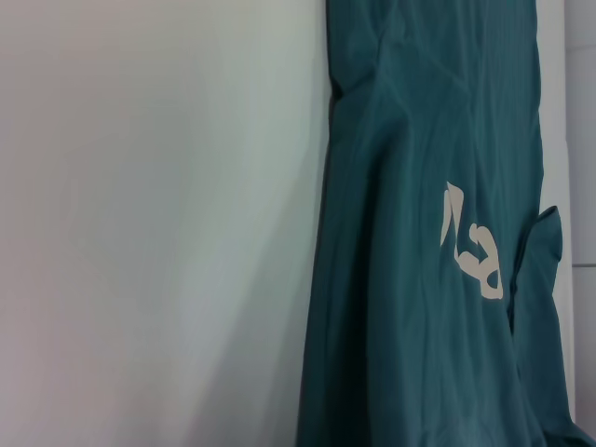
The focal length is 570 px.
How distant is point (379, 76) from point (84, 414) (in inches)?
6.69

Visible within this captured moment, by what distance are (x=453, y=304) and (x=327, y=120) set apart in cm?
15.5

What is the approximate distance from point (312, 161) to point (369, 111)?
35 millimetres

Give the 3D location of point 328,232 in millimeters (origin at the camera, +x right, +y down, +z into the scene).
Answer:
(14, 2, 212)

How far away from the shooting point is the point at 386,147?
232mm

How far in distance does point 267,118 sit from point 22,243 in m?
0.10

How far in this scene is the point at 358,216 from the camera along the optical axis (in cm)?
21.8

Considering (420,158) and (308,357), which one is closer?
(308,357)

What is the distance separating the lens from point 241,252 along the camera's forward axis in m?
0.17

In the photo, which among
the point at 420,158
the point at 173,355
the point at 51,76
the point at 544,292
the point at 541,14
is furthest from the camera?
the point at 541,14

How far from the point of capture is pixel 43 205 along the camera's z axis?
0.12 meters

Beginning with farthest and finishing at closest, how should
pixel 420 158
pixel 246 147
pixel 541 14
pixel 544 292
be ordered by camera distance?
pixel 541 14, pixel 544 292, pixel 420 158, pixel 246 147

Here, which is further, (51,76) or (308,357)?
(308,357)

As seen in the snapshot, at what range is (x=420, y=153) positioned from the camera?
11.73 inches

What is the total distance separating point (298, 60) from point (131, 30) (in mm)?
80

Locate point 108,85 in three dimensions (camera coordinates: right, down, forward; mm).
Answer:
(-42, -33, 132)

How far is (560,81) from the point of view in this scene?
0.87 meters

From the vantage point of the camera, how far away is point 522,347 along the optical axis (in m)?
0.46

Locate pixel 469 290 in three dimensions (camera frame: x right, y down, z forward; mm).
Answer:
(112, 40, 360)

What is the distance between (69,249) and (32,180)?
0.64 inches

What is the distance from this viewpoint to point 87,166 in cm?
12.6

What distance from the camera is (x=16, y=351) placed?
0.11m

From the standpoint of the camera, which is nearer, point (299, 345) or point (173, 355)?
point (173, 355)
